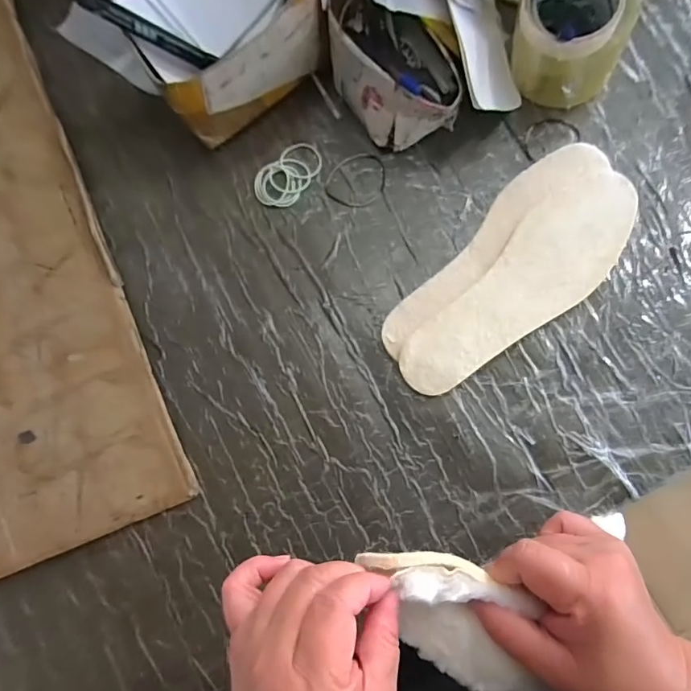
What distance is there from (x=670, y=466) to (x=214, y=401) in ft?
1.462

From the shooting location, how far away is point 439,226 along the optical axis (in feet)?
1.649

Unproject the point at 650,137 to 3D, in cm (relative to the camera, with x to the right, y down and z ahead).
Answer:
(30.2, -20.0, 47.9)

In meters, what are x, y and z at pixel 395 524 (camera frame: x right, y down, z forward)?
(0.049, 0.173, 0.437)

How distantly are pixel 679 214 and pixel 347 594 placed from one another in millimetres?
471

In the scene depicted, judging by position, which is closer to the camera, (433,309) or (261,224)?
(433,309)

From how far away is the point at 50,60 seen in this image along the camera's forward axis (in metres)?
0.620

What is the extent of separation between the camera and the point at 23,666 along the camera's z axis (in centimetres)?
46.8

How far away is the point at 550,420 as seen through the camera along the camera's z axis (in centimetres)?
43.1

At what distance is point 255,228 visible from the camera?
21.31 inches

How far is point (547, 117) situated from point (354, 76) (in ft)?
0.644

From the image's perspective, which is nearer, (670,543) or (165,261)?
(165,261)

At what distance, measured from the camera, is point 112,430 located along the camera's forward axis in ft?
1.627

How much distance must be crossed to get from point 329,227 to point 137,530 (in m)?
0.367

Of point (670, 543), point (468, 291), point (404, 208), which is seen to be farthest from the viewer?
point (670, 543)

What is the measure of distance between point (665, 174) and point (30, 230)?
64.2 cm

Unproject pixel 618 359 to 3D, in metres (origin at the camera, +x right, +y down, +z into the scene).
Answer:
(0.261, 0.014, 0.434)

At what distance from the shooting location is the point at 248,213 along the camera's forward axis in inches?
21.47

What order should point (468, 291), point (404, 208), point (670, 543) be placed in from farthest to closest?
point (670, 543)
point (404, 208)
point (468, 291)

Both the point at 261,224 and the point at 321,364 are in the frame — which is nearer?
the point at 321,364

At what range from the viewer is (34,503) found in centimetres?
49.4

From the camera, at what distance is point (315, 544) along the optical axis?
445 millimetres

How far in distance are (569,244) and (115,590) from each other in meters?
0.559
